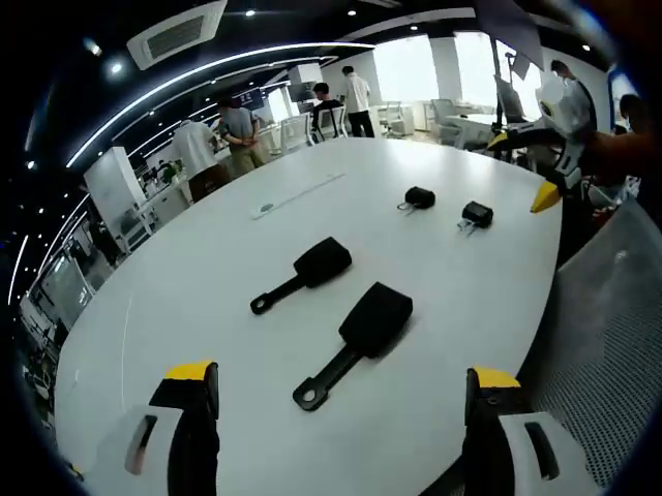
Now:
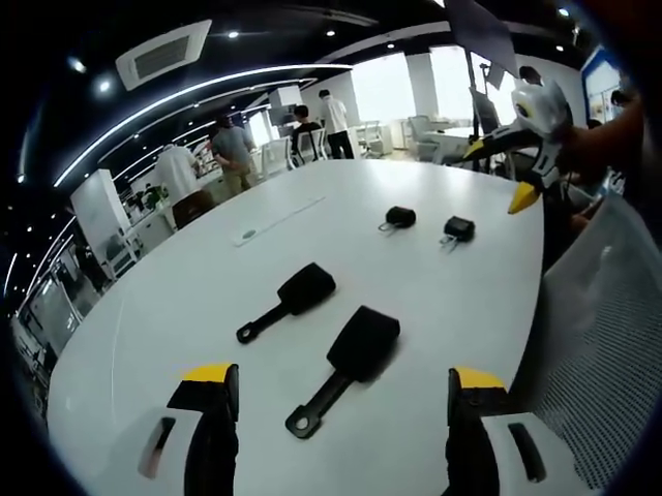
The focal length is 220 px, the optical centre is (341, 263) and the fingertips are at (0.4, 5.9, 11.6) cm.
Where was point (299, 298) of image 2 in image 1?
[315, 271]
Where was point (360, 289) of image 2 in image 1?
[376, 265]
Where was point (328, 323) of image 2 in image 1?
[342, 297]
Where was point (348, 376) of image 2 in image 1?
[358, 351]
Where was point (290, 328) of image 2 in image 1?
[304, 299]
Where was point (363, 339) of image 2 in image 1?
[376, 316]
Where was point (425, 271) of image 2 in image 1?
[441, 253]
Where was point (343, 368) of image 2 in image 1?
[354, 343]
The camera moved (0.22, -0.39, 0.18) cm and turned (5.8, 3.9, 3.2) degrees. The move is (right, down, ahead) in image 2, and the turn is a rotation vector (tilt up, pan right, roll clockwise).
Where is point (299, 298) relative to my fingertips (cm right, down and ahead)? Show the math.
Match in image 1: (315, 271)
Lens distortion: small
With the camera's turn undone = (315, 271) rotated by (-5.8, -3.9, -3.2) degrees = (300, 296)
Parallax in y = 296 - 298 = -2 px, too small to triangulate
Estimated depth ~ 27.9 cm
Right of the camera = (x - centre x) * depth / focal length = (299 - 341) * 27.9 / 220 = -5.3 cm
Down from the camera = (y - centre y) * depth / focal length = (298 - 263) * 27.9 / 220 = 4.4 cm
Offset = (right, down, depth) - fingertips = (-5.3, 4.4, 27.9) - (0.4, 5.9, 11.6) = (-5.7, -1.5, 16.3) cm
Between the fingers? no
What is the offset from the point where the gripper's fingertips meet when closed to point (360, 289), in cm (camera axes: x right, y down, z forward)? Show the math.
Match in image 1: (376, 265)
Lens distortion: small
With the camera's turn undone = (376, 265) rotated by (-5.8, -3.9, -3.2) degrees = (362, 286)
Parallax in y = 286 - 289 = -3 px, too small to triangulate
Estimated depth ~ 29.6 cm
Right of the camera = (x - centre x) * depth / focal length = (360 - 341) * 29.6 / 220 = 2.6 cm
Down from the camera = (y - centre y) * depth / focal length = (289 - 263) * 29.6 / 220 = 3.5 cm
Offset = (right, down, depth) - fingertips = (2.6, 3.5, 29.6) - (0.4, 5.9, 11.6) = (2.2, -2.4, 18.0) cm
Between the fingers? no
